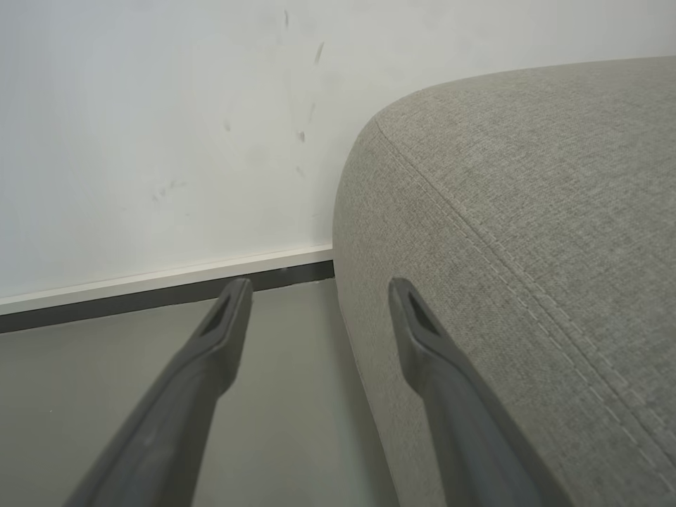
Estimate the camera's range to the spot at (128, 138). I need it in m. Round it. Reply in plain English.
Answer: The spot at (128, 138) appears at a camera distance of 0.42 metres.
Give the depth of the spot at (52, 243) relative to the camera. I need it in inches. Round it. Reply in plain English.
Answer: In camera coordinates, the spot at (52, 243) has a depth of 19 inches.
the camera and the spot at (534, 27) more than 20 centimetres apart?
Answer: yes
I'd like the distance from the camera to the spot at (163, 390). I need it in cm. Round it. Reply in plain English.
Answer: The distance from the camera to the spot at (163, 390) is 7 centimetres.
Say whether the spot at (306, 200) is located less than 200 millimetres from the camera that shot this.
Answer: no
